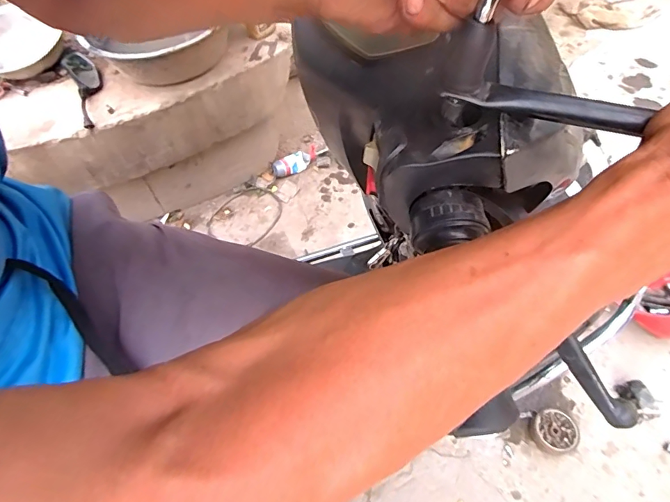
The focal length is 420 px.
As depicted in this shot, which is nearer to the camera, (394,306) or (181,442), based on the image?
(181,442)

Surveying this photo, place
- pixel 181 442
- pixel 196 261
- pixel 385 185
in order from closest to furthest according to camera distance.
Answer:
pixel 181 442 < pixel 385 185 < pixel 196 261

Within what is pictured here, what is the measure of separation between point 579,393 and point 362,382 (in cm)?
120.8

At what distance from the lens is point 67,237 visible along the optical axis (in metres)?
0.432

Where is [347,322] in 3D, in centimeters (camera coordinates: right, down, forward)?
(0.5, 3.0, 17.6)

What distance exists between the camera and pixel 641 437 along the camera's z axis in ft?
3.463

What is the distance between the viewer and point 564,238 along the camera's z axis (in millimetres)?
184

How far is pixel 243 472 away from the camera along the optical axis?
0.473 feet

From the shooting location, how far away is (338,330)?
0.175 meters

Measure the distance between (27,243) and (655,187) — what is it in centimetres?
46.7

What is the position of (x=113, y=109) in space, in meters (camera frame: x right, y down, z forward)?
(-0.626, -0.400, 1.185)

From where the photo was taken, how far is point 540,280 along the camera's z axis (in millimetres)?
177

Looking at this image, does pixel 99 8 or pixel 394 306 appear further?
pixel 99 8

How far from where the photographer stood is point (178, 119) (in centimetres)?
123.5

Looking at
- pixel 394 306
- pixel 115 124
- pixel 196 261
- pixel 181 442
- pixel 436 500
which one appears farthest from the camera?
pixel 115 124

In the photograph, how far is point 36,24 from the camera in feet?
4.216

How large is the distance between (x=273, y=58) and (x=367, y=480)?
1.341m

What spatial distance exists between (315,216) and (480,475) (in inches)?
36.85

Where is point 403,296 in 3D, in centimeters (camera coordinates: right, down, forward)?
(2.9, 1.9, 17.9)

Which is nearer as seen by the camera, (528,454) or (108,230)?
(108,230)

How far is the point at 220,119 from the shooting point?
132.5cm

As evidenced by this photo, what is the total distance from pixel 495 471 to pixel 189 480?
3.616ft

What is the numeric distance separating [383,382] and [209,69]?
1.271 metres
